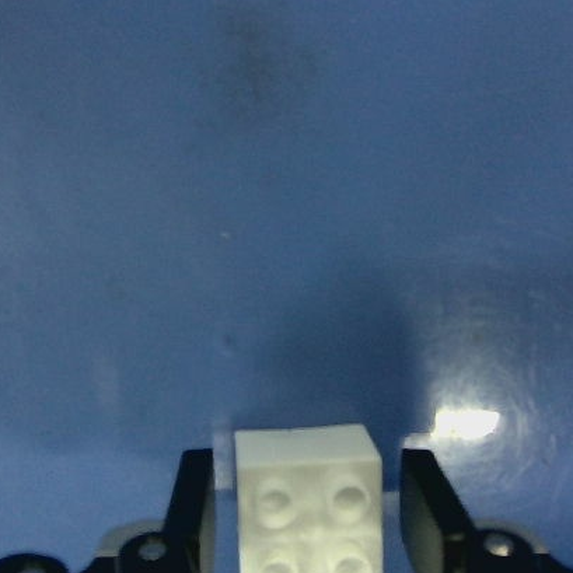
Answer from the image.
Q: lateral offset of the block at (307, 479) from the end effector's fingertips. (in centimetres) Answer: Left by 0.2 cm
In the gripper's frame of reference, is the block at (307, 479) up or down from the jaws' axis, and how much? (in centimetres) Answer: Up by 0.6 cm
